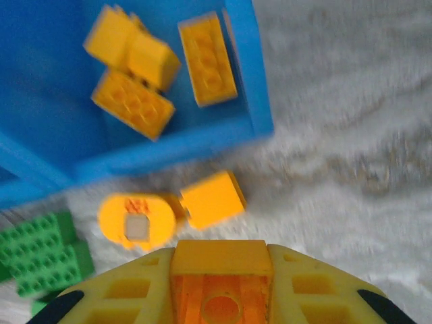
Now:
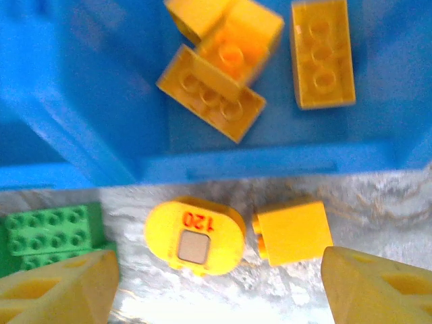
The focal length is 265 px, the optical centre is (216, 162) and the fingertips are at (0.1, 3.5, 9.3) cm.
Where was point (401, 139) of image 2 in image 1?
[251, 116]
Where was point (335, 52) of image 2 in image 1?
[217, 59]
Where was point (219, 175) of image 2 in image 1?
[139, 168]
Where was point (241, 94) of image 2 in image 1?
[153, 101]
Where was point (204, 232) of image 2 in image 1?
[143, 214]
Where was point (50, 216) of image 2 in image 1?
[28, 228]
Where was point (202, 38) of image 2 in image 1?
[116, 66]
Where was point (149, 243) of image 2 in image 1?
[104, 231]
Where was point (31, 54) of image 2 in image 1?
out of view
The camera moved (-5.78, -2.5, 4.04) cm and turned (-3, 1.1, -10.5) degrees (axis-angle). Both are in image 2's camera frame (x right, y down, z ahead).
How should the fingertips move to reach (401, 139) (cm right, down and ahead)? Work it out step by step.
Match in image 1: (251, 116)
Lens distortion: small
Corrected for the turn = (251, 116) rotated by (3, -1.1, 10.5) degrees = (255, 109)
Shift in x = 255 - 401 = -146 px
Pixels from centre = 255 - 216 = 39 px
Depth = (focal length * move right - pixels from centre * move ahead) / shift = (265 * (-5.78) - 39 * 4.04) / (-146) = (-1531.7 - 157.56) / (-146) = -1689.26 / (-146) = 11.6 cm
Right of the camera = (x - centre x) * depth / focal length = (401 - 216) * 11.6 / 265 = 8.1 cm
Down from the camera = (y - centre y) * depth / focal length = (139 - 162) * 11.6 / 265 = -1.0 cm
Offset = (right, down, depth) - fingertips = (8.1, -1.0, 11.6) - (0.1, 3.5, 9.3) = (8.0, -4.5, 2.3) cm
Would closing now pinch that exact spot? no
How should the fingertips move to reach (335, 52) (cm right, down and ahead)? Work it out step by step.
Match in image 1: (217, 59)
Lens distortion: small
Corrected for the turn = (217, 59) rotated by (3, -1.1, 10.5) degrees = (232, 44)
Shift in x = 232 - 335 = -103 px
Pixels from centre = 232 - 216 = 16 px
Depth = (focal length * move right - pixels from centre * move ahead) / shift = (265 * (-5.78) - 16 * 4.04) / (-103) = (-1531.7 - 64.64) / (-103) = -1596.34 / (-103) = 15.5 cm
Right of the camera = (x - centre x) * depth / focal length = (335 - 216) * 15.5 / 265 = 7.0 cm
Down from the camera = (y - centre y) * depth / focal length = (52 - 162) * 15.5 / 265 = -6.4 cm
Offset = (right, down, depth) - fingertips = (7.0, -6.4, 15.5) - (0.1, 3.5, 9.3) = (6.9, -9.9, 6.2) cm
Would closing now pinch that exact spot? no
